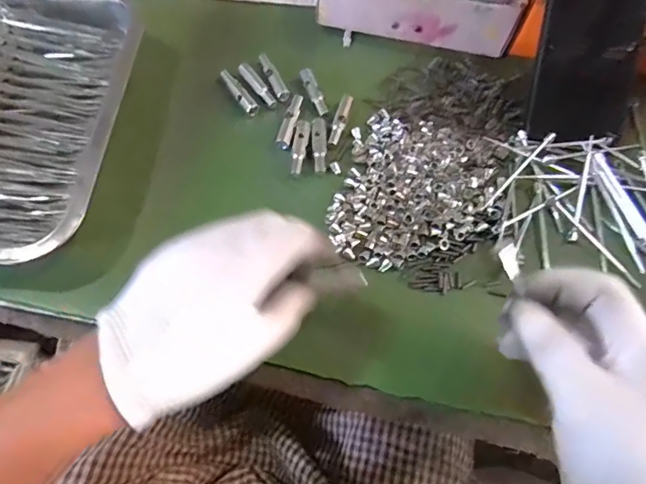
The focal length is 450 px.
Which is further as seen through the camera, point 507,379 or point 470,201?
point 470,201

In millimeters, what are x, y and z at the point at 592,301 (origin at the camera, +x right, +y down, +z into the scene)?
(135, 30, 226)

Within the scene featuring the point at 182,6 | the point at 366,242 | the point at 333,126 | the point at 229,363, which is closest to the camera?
the point at 229,363

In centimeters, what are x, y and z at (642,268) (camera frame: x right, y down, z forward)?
(23.5, 1.9, 33.1)

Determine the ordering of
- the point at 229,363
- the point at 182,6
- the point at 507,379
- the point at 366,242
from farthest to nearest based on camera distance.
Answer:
the point at 182,6, the point at 366,242, the point at 507,379, the point at 229,363

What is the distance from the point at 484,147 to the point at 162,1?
1.071ft

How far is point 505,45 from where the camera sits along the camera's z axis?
0.40m

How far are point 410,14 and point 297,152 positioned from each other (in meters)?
0.16

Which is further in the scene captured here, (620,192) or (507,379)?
(620,192)

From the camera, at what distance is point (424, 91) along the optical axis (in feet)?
1.29

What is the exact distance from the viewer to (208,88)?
40.2 centimetres

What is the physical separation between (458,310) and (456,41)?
24.7 cm

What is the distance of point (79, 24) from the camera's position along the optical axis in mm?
390

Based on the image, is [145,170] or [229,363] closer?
[229,363]

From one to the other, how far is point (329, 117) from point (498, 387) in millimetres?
245

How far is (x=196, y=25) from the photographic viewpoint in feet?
1.38

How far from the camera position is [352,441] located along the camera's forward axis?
427mm

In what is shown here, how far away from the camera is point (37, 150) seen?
0.36 meters

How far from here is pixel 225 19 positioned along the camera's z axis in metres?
0.43

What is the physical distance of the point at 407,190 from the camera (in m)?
0.35

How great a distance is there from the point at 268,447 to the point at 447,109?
0.37 meters

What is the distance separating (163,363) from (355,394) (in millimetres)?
136

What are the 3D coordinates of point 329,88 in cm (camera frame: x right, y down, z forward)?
(0.6, -13.3, 39.2)
